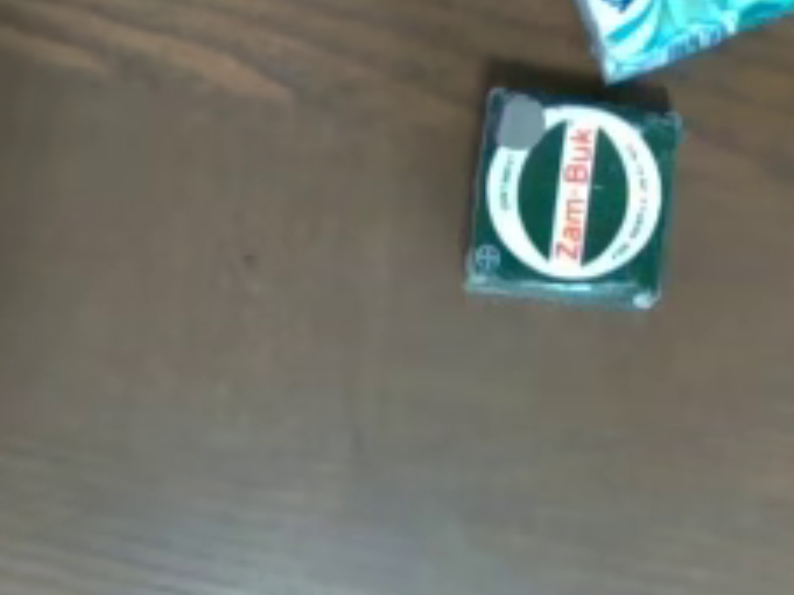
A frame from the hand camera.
> Is the small green box seen at x=582, y=155 too wide for gripper fingers that max out at 1 inch?
[A] No [B] Yes
B
> which way would the small green box seen at x=582, y=155 have to go, left or right, to be in the middle of the frame horizontally?
[A] left [B] right
A
